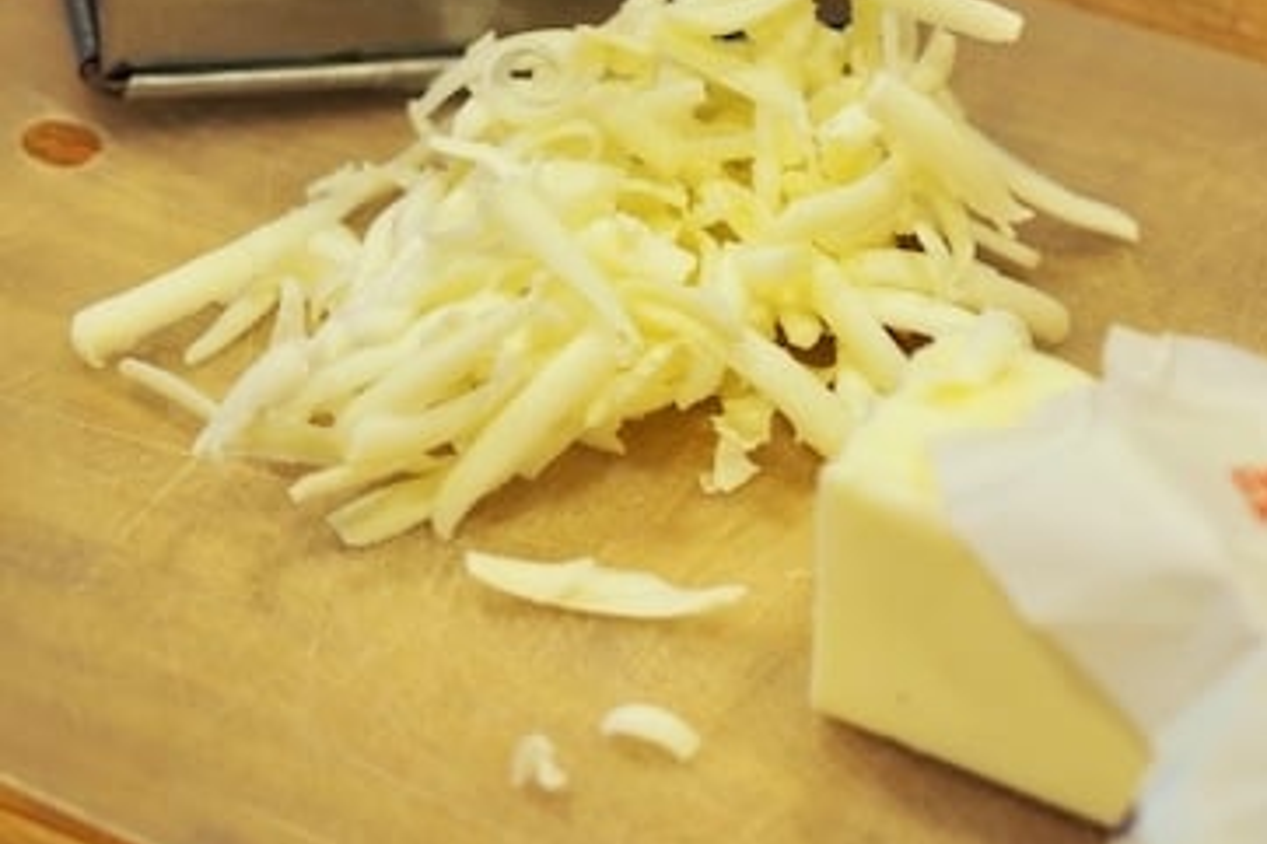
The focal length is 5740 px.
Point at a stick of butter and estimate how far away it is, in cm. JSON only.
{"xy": [946, 600], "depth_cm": 61.2}
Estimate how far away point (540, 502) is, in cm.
66.6
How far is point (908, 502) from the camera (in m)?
0.609
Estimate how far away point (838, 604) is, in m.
0.623
